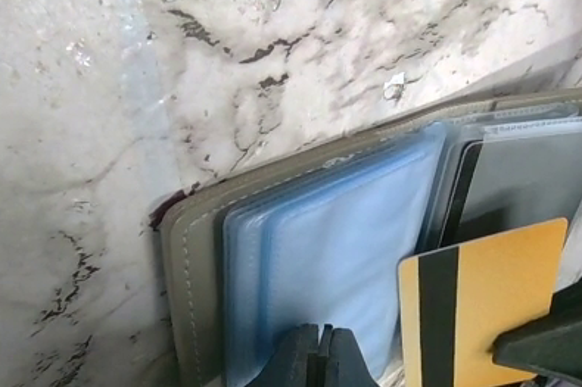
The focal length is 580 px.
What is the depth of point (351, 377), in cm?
10.5
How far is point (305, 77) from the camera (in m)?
0.12
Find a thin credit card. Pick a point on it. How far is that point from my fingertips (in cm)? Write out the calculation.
Where the fingertips would meet: pixel (322, 340), depth ~ 14.9 cm
Thin credit card: pixel (466, 293), depth ~ 19.0 cm
Ahead = object depth - fingertip depth = 19.0 - 14.9 = 4.1 cm
Right of the fingertips ~ 4.5 cm
Down from the fingertips ~ -1.0 cm
Straight-line distance = sqrt(ahead**2 + right**2 + down**2) = sqrt(4.1**2 + 4.5**2 + (-1.0)**2) = 6.2 cm
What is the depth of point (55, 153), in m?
0.09
